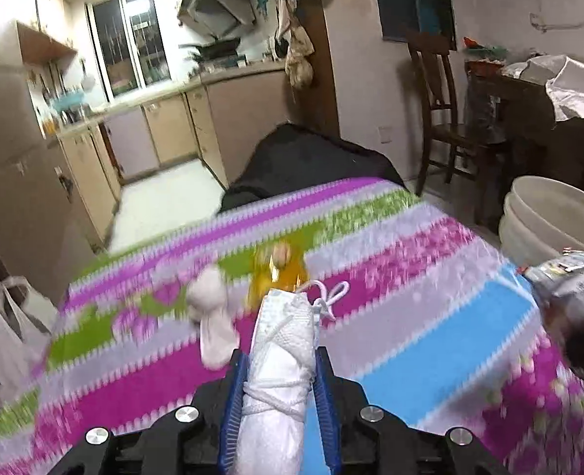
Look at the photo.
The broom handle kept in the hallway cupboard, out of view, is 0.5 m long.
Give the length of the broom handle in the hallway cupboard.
The broom handle is 0.5 m long.
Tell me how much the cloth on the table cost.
I can't tell what the cloth cost from a photo.
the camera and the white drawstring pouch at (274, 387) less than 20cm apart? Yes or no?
Yes.
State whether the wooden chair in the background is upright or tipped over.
Upright
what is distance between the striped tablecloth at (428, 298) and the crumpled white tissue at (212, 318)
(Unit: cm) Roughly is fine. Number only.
22
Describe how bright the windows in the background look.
The windows look very bright and washed out.
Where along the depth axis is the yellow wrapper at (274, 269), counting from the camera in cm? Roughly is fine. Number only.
30
